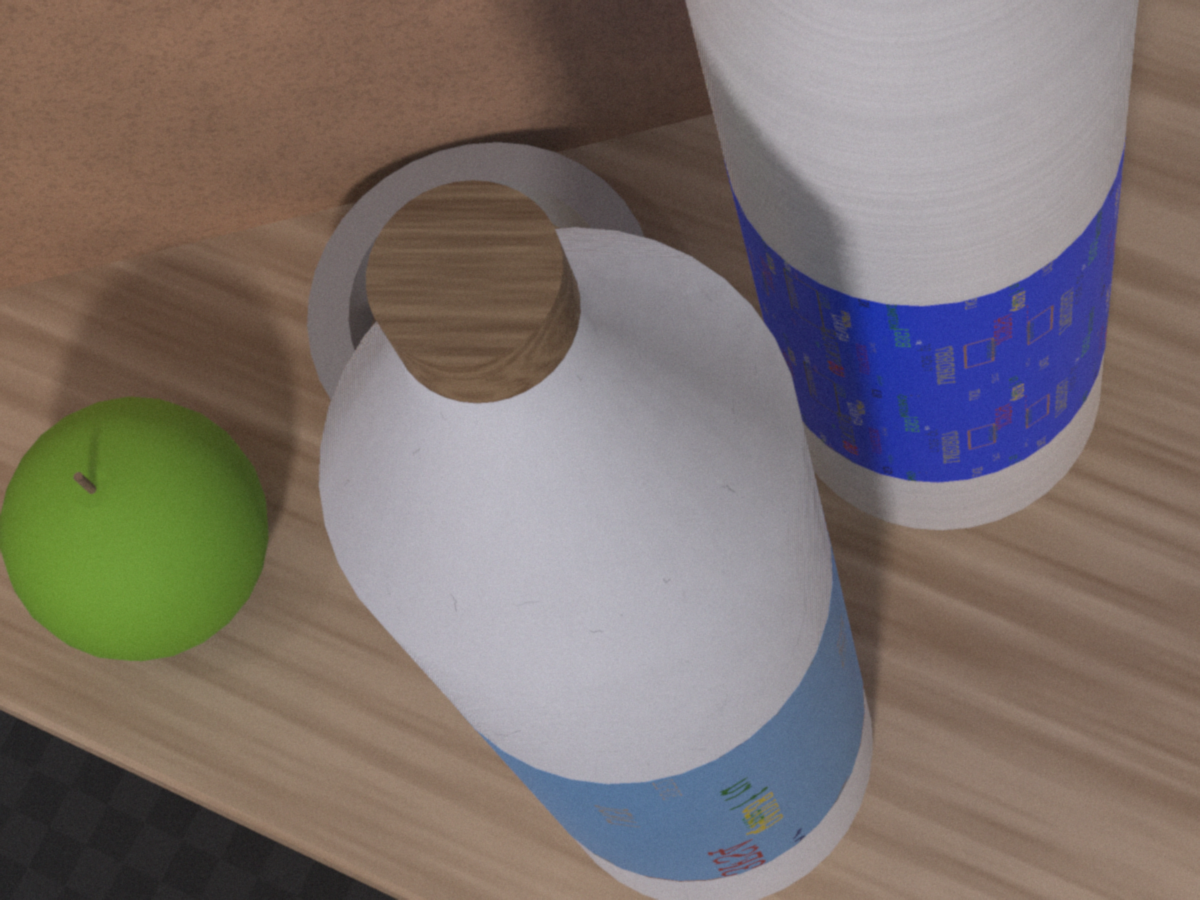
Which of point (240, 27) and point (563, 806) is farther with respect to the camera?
point (240, 27)

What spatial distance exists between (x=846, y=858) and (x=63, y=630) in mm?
216

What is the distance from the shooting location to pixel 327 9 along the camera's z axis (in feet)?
2.031

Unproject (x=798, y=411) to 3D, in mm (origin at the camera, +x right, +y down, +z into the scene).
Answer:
(35, -7, 422)

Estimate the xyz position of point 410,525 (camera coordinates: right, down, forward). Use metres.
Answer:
(-0.032, 0.013, 0.397)

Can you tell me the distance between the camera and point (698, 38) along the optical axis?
1.505 ft

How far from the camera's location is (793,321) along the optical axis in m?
0.552

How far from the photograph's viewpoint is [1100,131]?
47.3cm

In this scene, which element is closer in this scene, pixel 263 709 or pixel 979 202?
pixel 979 202

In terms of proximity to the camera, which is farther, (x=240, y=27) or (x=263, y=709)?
(x=263, y=709)

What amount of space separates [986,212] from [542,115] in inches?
9.60

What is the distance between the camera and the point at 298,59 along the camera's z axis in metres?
0.638

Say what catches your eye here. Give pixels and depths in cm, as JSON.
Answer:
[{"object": "bottle", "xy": [602, 539], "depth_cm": 39.0}]

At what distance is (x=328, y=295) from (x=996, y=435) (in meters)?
0.202

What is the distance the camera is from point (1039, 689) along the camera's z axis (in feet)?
2.078

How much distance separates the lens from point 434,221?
358mm

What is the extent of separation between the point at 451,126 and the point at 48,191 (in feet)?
0.381

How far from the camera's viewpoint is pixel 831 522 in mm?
658
